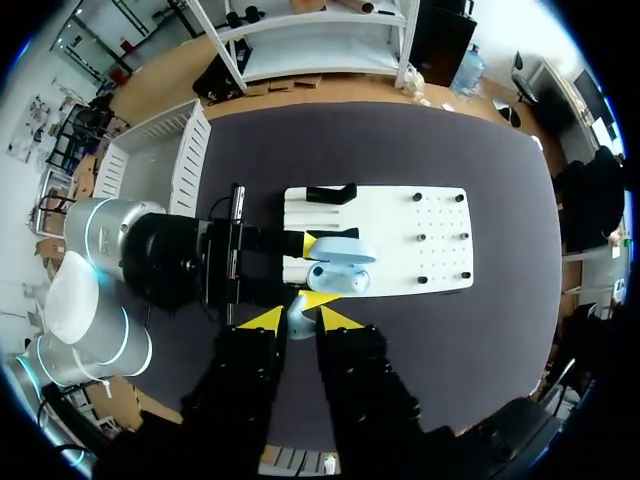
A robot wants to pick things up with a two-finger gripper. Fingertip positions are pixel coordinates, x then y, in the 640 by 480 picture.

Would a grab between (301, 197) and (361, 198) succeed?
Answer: Yes

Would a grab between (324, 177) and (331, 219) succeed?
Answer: Yes

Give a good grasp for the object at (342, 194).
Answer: [[330, 185], [331, 211]]

